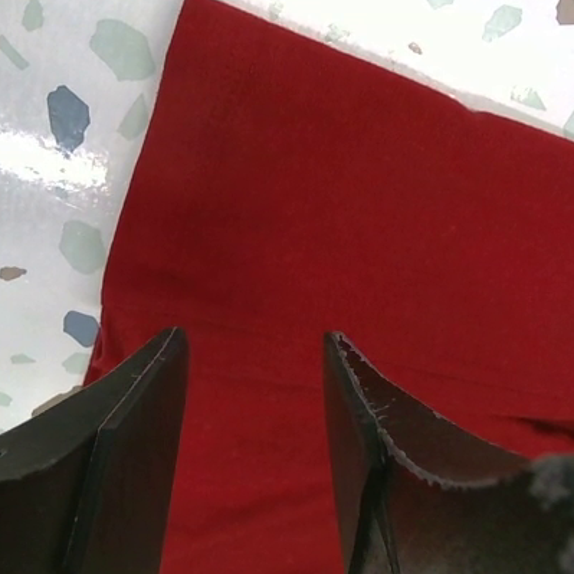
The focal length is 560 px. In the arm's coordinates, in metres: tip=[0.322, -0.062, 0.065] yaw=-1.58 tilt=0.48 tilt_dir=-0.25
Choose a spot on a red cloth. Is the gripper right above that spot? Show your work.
Red cloth: pixel (531, 279)
Going straight down, the gripper lands at: (241, 267)
Error right in the picture ≈ 0.110 m
Error up in the picture ≈ -0.011 m
Picture right, in the arm's axes = (cos(yaw), sin(yaw)) = (cos(-1.58), sin(-1.58)) = (-0.009, -1.000)
Picture up, in the arm's axes = (-sin(yaw), cos(yaw)) = (1.000, -0.009)
Move = error right × picture right + error up × picture up = 0.110 × (-0.009, -1.000) + (-0.011) × (1.000, -0.009) = (-0.012, -0.110) m
Target = tip + move = (0.322, -0.062) + (-0.012, -0.110) = (0.310, -0.172) m
Length of the move = √((-0.012)² + (-0.110)²) = 0.111 m
Lined up (within 0.02 m)? 0.111 ≥ 0.02, so no
